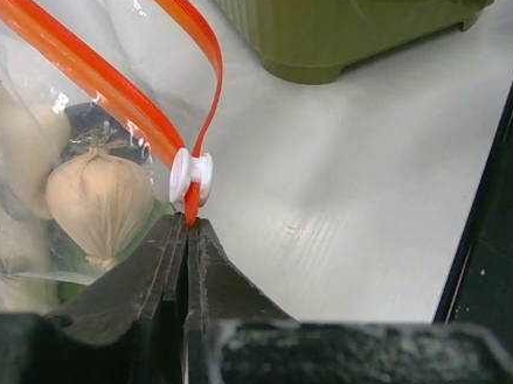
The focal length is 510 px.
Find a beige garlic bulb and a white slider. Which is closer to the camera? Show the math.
Beige garlic bulb: at (98, 201), depth ≈ 18.1 cm
White slider: at (191, 177), depth ≈ 14.3 cm
Comparison: 14.3 < 18.1
Closer to the camera: white slider
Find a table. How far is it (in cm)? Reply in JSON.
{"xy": [358, 222], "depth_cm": 35.3}
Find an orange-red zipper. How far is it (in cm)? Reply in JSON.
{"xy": [89, 71], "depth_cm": 16.3}
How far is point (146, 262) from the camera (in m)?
0.105
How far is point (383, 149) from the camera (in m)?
0.388
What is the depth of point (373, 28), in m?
0.390
